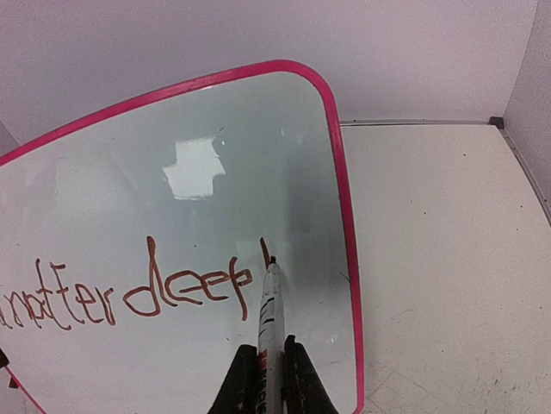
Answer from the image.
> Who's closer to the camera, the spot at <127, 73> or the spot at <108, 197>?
spot at <108, 197>
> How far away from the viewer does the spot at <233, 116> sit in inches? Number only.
5.4
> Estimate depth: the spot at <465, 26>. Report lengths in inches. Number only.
13.0
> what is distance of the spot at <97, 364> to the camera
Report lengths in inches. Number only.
7.2
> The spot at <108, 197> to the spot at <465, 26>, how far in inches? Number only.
20.2
